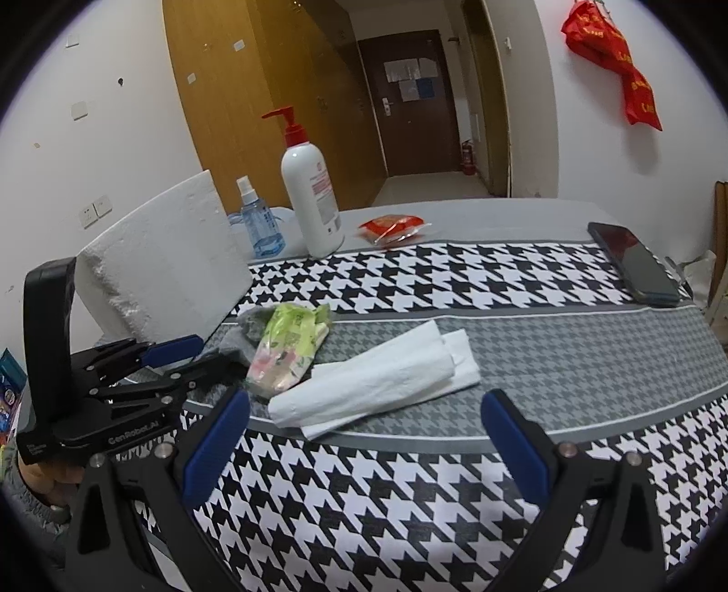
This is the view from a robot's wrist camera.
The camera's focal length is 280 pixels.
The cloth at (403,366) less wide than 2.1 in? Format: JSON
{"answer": true}
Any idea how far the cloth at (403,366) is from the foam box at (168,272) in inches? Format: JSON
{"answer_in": 9.0}
